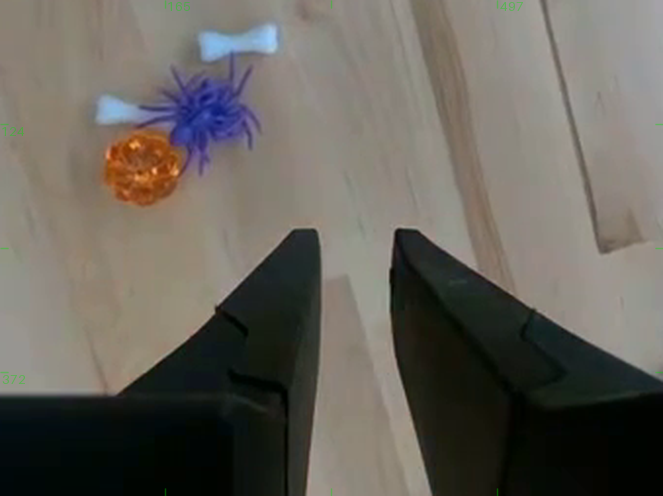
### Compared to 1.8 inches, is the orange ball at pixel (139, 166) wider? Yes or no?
no

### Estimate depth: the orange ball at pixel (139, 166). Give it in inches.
7.7 inches

